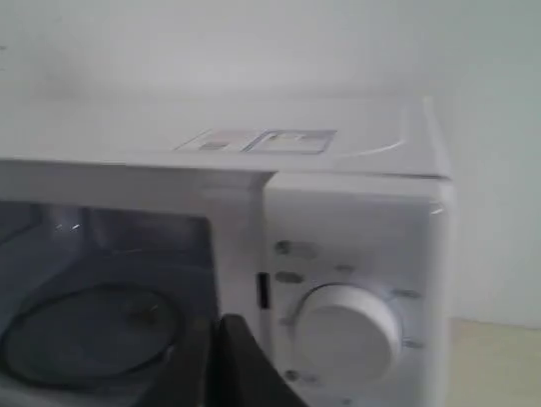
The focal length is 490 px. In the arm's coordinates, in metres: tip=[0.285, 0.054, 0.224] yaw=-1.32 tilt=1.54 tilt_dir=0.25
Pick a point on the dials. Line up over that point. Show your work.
Dials: at (346, 331)
Where the gripper would land: (217, 349)
Offset right in the picture ≈ 0.055 m
Offset up in the picture ≈ 0.086 m
Picture right, in the arm's axes = (cos(yaw), sin(yaw)) = (cos(-1.32), sin(-1.32)) = (0.248, -0.969)
Picture up, in the arm's axes = (-sin(yaw), cos(yaw)) = (0.969, 0.248)
Move = offset right × picture right + offset up × picture up = 0.055 × (0.248, -0.969) + 0.086 × (0.969, 0.248) = (0.097, -0.032) m
Goal = tip + move = (0.285, 0.054) + (0.097, -0.032) = (0.382, 0.022) m
Distance to move = √(0.097² + (-0.032)²) = 0.102 m
Already lined up (within 0.02 m)? 0.102 ≥ 0.02, so no
